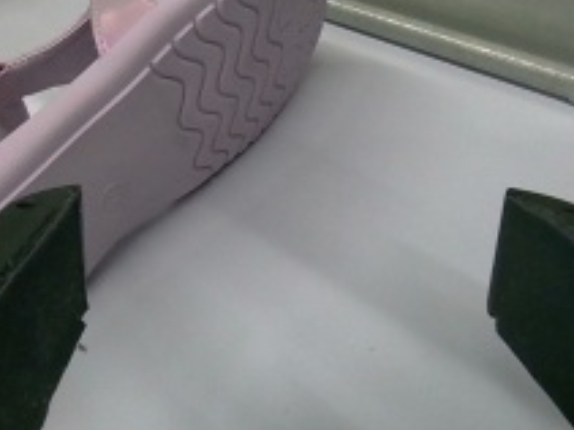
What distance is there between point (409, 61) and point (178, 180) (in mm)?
101

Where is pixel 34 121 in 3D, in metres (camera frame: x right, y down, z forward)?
(-0.057, -0.021, 0.127)

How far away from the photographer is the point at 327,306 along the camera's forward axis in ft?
0.527

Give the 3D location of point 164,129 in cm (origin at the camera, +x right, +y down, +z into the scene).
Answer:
(-3.2, -2.2, 15.0)

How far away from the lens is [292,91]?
0.202 metres

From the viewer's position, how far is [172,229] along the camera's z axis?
0.595ft

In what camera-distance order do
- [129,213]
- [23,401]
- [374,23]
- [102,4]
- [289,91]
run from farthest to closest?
[374,23] → [289,91] → [129,213] → [102,4] → [23,401]

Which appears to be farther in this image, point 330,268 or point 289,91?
point 289,91

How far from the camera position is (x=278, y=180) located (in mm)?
189

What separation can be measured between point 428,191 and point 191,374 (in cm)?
8.6

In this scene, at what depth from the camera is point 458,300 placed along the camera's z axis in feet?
0.519

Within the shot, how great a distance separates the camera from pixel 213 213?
18.4 cm

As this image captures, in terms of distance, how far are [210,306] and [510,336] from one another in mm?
85

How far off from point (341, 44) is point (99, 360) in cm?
14.6

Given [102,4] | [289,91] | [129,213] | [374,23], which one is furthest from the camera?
[374,23]

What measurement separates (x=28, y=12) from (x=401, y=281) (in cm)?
22.5

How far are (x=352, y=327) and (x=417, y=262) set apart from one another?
2.7cm

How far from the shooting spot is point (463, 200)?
0.583 ft

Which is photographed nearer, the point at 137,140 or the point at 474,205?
the point at 137,140

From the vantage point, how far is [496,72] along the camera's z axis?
207mm

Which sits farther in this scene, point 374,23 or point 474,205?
point 374,23

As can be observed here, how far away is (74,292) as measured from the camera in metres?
0.089

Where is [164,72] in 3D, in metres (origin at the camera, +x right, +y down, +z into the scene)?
(-0.029, -0.034, 0.136)
